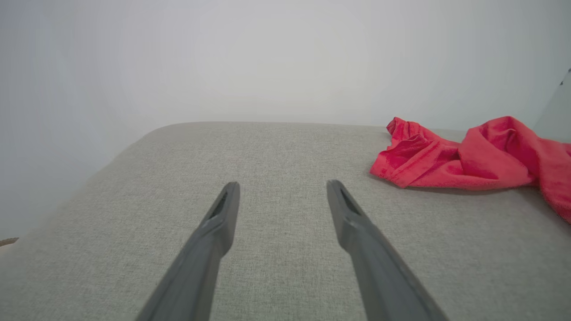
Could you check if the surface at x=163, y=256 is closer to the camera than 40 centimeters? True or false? true
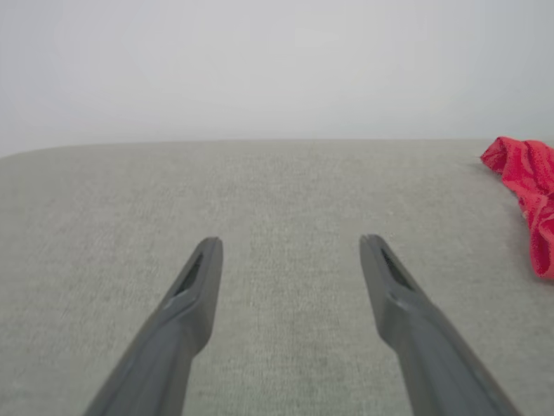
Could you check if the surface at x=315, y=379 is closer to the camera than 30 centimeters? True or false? true
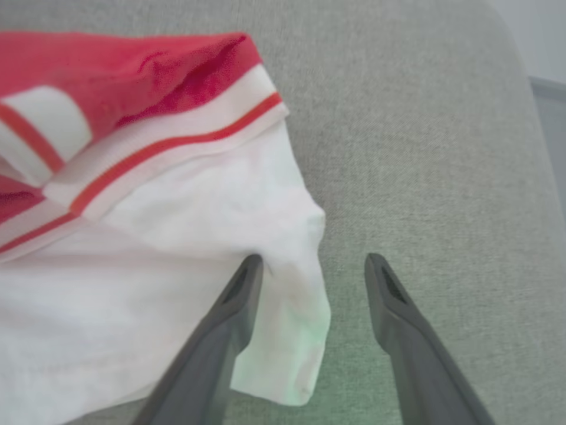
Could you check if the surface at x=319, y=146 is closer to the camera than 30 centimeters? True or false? true
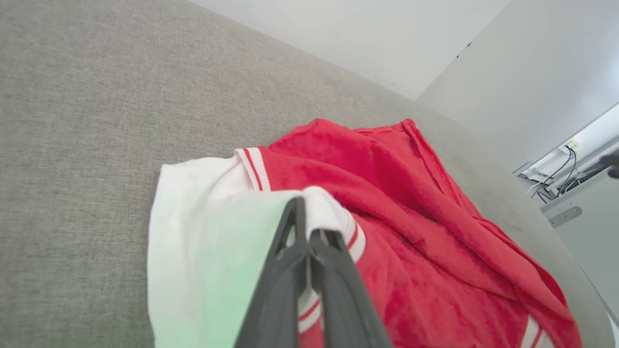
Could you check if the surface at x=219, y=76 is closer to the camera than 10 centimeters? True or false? false
